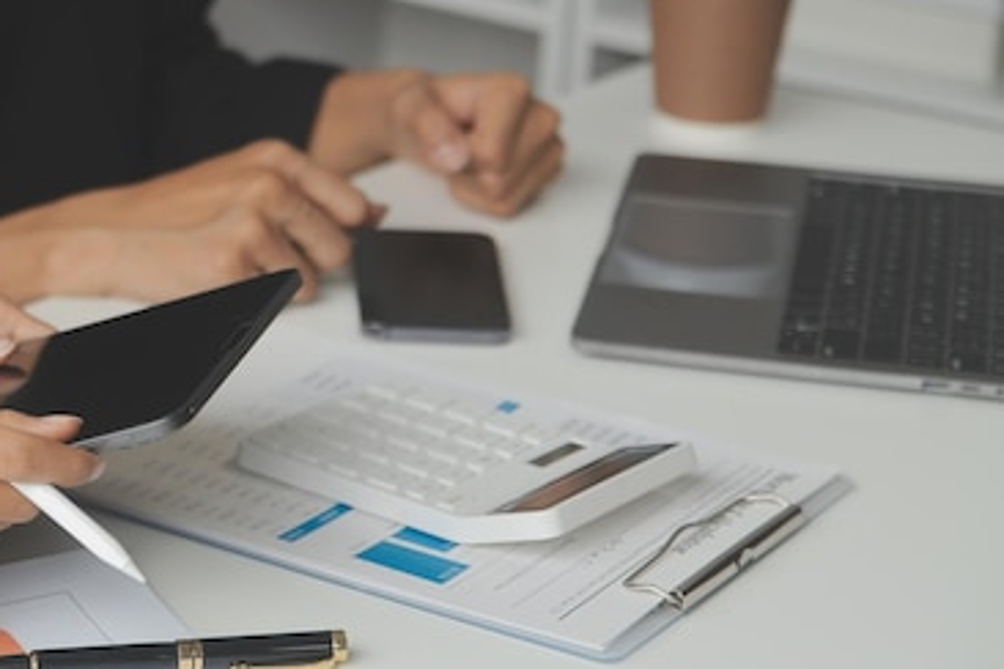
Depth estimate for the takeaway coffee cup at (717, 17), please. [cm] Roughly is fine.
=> 183 cm
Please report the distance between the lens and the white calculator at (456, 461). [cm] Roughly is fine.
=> 142 cm
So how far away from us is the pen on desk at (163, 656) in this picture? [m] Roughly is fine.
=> 1.28 m
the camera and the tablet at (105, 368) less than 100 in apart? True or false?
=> True
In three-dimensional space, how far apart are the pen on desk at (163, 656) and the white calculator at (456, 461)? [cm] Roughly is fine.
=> 19 cm
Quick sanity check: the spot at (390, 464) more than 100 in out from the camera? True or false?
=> False
